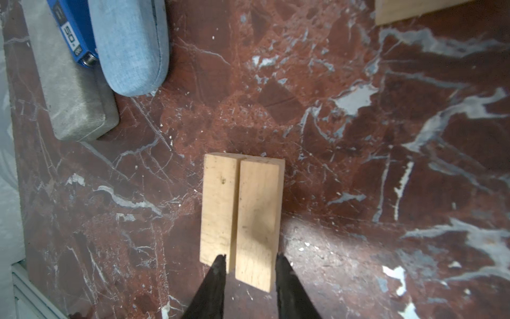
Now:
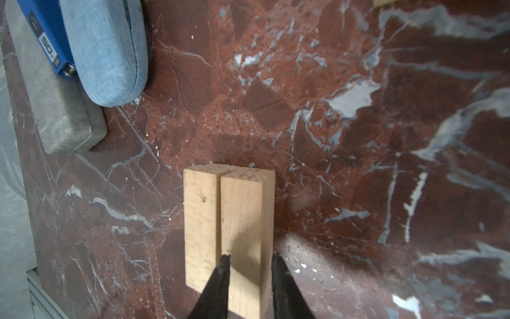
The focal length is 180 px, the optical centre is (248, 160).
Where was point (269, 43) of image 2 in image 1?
[285, 48]
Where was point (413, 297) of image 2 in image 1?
[400, 267]
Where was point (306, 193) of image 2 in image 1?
[312, 179]
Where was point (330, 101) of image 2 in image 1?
[336, 101]
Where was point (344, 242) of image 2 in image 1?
[343, 221]
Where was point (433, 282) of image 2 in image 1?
[416, 253]
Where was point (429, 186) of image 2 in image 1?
[414, 173]
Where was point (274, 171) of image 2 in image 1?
[284, 160]
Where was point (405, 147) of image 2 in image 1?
[396, 141]
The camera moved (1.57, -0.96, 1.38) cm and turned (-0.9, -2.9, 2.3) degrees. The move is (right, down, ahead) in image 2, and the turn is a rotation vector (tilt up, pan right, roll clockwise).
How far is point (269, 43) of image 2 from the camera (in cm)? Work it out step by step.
In image 1: (285, 48)
Lens distortion: small, but non-square pixels can throw off triangulation
Estimated depth: about 10.5 cm
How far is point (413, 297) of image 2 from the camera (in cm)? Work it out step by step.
In image 1: (400, 267)
Lens distortion: small, but non-square pixels can throw off triangulation
Estimated depth: about 8.8 cm
